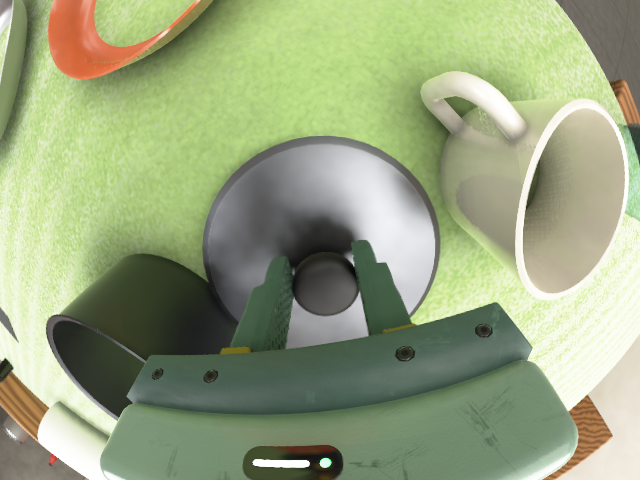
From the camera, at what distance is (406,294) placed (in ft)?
0.577

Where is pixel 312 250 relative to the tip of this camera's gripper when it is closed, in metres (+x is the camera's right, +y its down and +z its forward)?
(-0.006, -0.007, 0.008)

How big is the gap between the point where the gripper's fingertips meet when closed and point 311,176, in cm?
5.1

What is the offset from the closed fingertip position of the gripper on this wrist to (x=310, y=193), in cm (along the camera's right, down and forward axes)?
(-0.7, -4.1, -0.3)

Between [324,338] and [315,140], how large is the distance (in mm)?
139

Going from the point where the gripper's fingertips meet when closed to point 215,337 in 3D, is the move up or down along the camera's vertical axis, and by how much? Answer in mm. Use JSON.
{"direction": "down", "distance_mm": 52}

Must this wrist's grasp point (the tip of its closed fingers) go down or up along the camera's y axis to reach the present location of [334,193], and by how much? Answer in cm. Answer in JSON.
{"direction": "up", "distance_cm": 4.1}

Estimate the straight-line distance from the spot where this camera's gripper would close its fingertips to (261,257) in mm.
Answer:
40

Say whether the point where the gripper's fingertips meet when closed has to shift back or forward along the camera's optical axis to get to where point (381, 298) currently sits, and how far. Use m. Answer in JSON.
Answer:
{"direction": "back", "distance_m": 0.059}

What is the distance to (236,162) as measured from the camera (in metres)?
0.148

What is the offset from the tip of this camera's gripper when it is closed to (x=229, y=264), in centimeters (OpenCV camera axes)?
(-6.1, 0.2, 1.1)

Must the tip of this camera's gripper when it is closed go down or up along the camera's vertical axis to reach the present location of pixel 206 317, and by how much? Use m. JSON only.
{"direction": "down", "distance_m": 0.039}

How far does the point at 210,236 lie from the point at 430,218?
142 mm

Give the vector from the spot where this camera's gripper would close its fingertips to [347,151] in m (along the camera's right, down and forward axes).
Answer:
(0.014, -0.064, -0.010)

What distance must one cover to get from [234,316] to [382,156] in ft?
0.486

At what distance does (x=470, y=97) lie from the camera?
0.077 meters

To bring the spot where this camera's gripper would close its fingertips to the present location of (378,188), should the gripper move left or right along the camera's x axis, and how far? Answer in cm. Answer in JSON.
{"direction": "right", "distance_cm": 3.3}

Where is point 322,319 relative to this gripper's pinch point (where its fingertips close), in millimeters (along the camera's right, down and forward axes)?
(0, 43, 27)

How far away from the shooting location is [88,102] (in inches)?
4.86

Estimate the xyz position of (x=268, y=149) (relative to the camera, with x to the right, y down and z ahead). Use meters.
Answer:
(-0.030, -0.052, 0.142)
